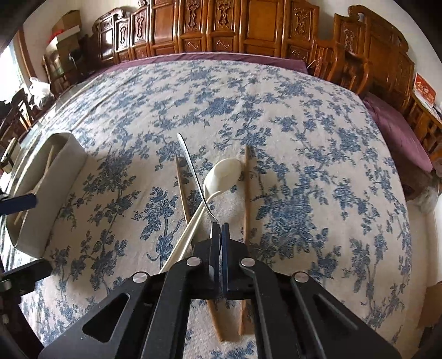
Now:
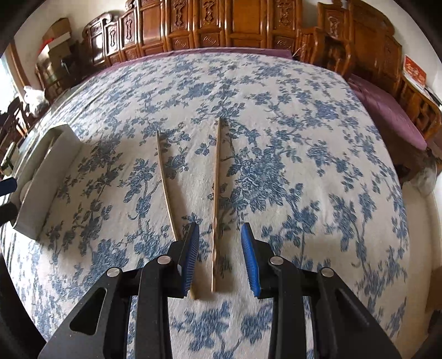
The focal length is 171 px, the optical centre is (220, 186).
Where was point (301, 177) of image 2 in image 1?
[327, 221]
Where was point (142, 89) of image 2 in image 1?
[154, 96]
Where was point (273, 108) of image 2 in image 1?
[300, 138]
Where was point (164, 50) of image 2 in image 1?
[175, 51]
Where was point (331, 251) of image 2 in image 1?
[345, 293]
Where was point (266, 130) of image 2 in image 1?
[295, 165]
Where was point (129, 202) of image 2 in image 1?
[147, 240]
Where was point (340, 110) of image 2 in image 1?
[362, 140]
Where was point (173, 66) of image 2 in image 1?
[188, 73]
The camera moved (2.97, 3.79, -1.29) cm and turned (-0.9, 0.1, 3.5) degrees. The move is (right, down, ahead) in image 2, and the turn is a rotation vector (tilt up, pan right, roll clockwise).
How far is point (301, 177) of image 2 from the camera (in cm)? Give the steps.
Same point in image 1: (327, 221)
Lens distortion: too large to triangulate
Estimated depth ≈ 16.7 cm
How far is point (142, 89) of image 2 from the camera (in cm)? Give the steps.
Same point in image 1: (154, 96)
Lens distortion: too large to triangulate
Estimated depth ≈ 31.6 cm
